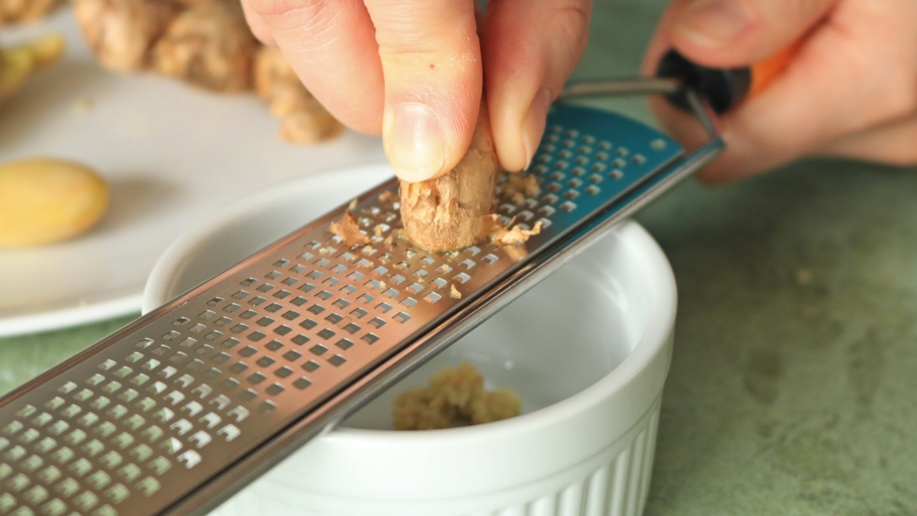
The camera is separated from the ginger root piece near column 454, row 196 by 23.0 centimeters.
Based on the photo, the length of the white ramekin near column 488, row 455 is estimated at 8.9 centimeters.
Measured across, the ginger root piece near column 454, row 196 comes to 1.8 centimeters.
